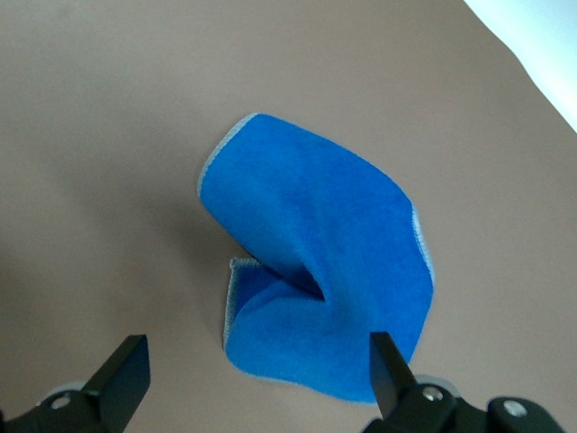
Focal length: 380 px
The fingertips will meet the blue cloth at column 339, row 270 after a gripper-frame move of 0.04 metres right, 0.01 metres up and 0.06 metres forward.
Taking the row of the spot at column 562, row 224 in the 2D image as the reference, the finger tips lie below it.
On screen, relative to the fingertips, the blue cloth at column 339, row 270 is higher.
